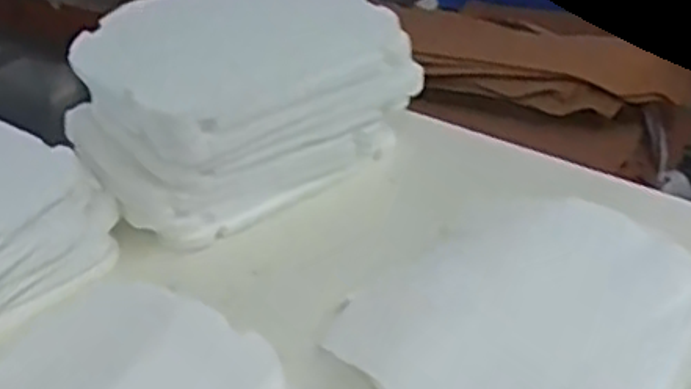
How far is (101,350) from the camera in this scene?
0.444m

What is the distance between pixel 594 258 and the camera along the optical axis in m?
0.521

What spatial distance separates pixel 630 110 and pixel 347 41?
0.621 metres

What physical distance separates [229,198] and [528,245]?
0.183m

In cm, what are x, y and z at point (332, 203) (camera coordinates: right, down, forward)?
(-0.8, 0.6, 59.6)

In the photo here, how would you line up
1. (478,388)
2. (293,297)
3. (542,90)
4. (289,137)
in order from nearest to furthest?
(478,388) → (293,297) → (289,137) → (542,90)

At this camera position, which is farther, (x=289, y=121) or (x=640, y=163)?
(x=640, y=163)

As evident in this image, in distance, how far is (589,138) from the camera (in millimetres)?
1069

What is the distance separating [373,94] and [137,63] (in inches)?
5.95

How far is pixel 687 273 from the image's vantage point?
0.513 meters

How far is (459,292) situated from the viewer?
0.510 meters

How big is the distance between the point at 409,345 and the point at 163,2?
27.8 centimetres

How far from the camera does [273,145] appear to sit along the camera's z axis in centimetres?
56.0

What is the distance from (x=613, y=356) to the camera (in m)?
0.470

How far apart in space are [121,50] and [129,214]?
101mm

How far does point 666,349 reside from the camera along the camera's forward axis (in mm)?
476

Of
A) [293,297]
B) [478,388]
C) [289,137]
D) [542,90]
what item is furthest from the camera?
[542,90]

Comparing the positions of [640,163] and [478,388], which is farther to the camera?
[640,163]

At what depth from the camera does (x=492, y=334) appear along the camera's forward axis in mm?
480

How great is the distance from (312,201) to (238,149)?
0.245 ft

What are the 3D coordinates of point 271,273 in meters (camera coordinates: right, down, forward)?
(-0.044, 0.047, 0.533)

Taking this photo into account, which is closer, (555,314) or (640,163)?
(555,314)

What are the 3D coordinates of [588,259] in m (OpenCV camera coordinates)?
(0.136, 0.037, 0.520)
